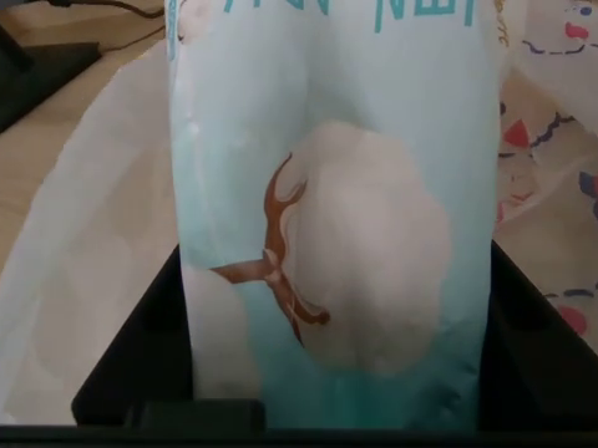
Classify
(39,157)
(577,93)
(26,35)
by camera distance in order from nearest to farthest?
(577,93) < (39,157) < (26,35)

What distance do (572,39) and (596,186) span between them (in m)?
0.072

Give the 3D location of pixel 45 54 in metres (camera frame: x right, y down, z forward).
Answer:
(-0.342, -0.230, 0.548)

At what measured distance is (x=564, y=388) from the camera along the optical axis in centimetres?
6.7

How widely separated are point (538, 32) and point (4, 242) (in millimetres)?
377

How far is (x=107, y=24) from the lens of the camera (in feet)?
1.918

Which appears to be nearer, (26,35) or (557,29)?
(557,29)

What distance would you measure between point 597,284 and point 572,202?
3.9cm

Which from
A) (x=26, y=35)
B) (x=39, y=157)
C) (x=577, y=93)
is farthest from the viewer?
(x=26, y=35)

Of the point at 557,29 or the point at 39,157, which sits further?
the point at 39,157

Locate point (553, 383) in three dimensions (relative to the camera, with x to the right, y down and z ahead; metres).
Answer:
(0.043, 0.027, 0.068)

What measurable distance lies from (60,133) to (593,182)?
440 millimetres

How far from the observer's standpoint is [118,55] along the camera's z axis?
0.503m

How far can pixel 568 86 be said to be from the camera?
18.4 centimetres

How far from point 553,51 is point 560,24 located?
0.57 inches

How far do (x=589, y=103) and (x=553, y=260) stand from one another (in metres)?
0.073

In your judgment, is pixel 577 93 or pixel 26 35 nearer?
pixel 577 93

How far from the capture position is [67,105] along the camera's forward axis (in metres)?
0.448

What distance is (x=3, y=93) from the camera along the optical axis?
49.9 centimetres

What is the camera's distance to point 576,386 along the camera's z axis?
68 mm

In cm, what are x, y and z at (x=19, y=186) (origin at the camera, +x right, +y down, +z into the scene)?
(-24.8, -3.4, 36.1)

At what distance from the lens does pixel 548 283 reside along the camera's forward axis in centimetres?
16.2

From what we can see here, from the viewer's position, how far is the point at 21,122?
45.4cm
